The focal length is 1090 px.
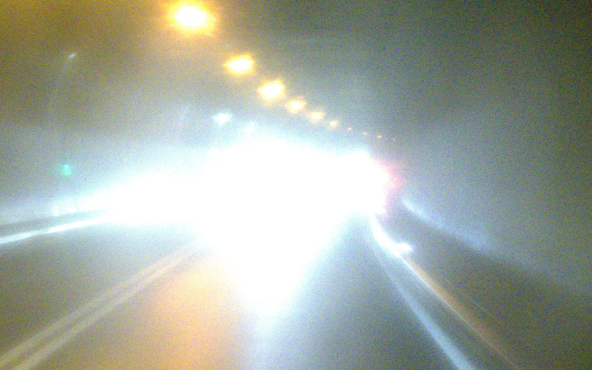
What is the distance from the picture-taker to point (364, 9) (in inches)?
945

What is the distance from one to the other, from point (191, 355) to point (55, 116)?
72.3 ft

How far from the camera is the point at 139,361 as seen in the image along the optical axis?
859 cm

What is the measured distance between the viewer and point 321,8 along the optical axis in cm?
2364

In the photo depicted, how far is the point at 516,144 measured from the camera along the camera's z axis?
53.1 ft

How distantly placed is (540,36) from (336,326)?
17.6ft

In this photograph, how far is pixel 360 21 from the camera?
25472 millimetres

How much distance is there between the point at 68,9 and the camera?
76.5 ft

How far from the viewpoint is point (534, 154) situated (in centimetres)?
1476

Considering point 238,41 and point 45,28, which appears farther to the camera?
point 238,41

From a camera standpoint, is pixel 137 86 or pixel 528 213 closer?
pixel 528 213

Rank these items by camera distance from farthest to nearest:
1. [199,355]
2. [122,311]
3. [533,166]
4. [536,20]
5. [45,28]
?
[45,28], [533,166], [536,20], [122,311], [199,355]

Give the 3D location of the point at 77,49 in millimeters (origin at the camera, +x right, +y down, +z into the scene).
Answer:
(-5757, -3531, 28574)

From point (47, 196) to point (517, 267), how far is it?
16.9m

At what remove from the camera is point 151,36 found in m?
28.6

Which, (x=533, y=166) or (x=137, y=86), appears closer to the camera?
(x=533, y=166)

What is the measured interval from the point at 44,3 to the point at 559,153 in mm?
13203

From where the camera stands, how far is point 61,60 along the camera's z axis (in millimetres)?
28583

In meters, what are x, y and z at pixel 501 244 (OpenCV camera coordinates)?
(3.08, 0.88, 16.28)

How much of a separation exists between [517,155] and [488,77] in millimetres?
2663

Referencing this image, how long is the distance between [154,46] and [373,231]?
884cm

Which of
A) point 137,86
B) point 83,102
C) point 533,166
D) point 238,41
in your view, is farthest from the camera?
point 137,86

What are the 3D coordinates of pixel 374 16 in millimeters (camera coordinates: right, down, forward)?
(1816, -3852, 25131)
